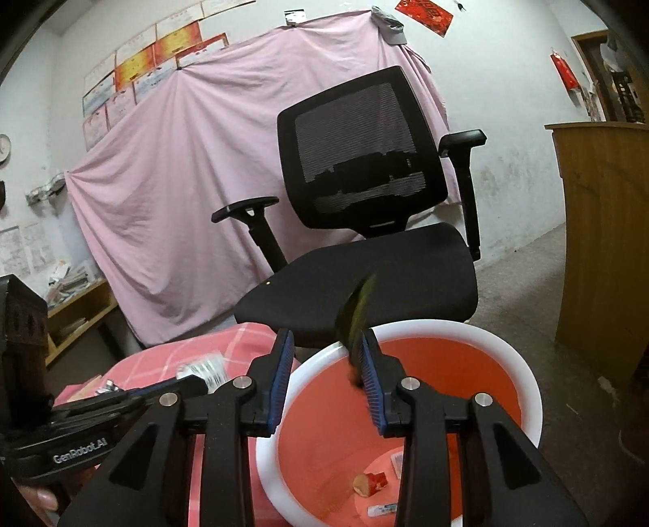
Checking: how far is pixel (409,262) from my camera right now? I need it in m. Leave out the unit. 0.439
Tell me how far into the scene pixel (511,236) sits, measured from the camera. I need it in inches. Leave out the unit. 47.6
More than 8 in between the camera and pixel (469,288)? yes
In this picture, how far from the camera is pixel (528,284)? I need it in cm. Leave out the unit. 96.6
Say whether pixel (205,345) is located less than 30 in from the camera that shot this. yes
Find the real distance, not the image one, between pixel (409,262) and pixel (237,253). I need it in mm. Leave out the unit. 767
